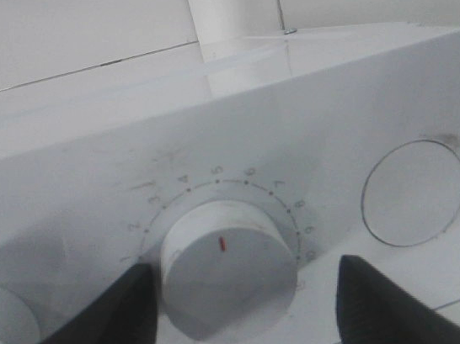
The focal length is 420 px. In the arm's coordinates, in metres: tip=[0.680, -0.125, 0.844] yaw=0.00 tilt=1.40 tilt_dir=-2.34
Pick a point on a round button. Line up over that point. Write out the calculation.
Round button: pixel (414, 192)
Going straight down, the gripper lands at: (237, 290)
Gap right in the image ≈ -0.015 m (as if seen from straight overhead; perspective puts the point's pixel right of the landing spot)
Gap up in the image ≈ 0.004 m
Image right, in the arm's axes = (cos(yaw), sin(yaw)) = (cos(0.00), sin(0.00)) = (1.000, 0.000)
Image up, in the arm's axes = (-sin(yaw), cos(yaw)) = (0.000, 1.000)
Move = gap right × image right + gap up × image up = -0.015 × (1.000, 0.000) + 0.004 × (0.000, 1.000) = (-0.015, 0.004) m
New position = tip + move = (0.680, -0.125) + (-0.015, 0.004) = (0.665, -0.121) m
Length of the move = √((-0.015)² + 0.004²) = 0.016 m
Lined up before moving (within 0.02 m)? 0.016 < 0.02, so yes
